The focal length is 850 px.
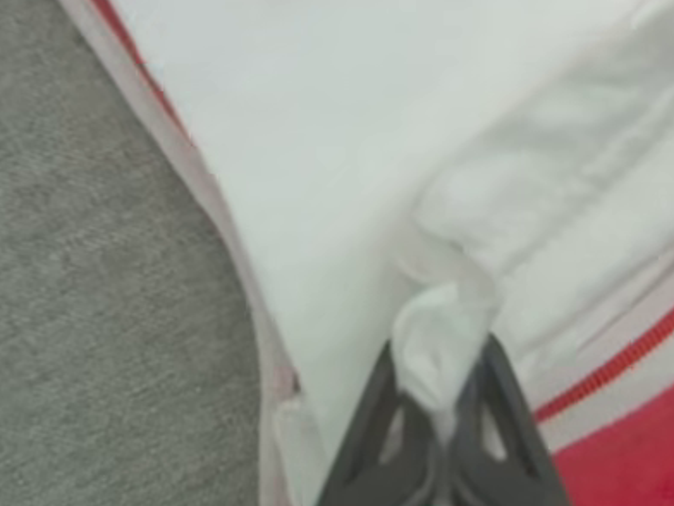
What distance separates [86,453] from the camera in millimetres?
137

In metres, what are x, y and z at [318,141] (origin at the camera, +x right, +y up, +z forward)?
(-0.003, 0.017, 0.132)

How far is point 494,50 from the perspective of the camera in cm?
13.6

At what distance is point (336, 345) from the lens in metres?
0.12

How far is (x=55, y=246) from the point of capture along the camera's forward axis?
0.459 ft

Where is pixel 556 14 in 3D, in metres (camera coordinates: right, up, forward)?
(0.036, 0.039, 0.137)

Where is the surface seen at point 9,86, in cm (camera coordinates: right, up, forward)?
(-5.3, 2.7, 14.2)

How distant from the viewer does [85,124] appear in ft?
0.47

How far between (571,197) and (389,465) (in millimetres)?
56

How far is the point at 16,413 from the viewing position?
0.14 metres

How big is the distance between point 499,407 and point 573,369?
0.134 feet

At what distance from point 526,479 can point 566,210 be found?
5.3 centimetres

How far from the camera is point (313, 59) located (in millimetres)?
135

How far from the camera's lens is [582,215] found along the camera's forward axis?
4.81 inches

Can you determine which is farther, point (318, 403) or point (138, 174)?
point (138, 174)

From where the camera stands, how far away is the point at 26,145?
14.1cm

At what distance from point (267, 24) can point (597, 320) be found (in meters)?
0.07

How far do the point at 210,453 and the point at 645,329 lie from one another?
0.241 ft

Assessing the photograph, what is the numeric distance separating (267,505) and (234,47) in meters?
0.07
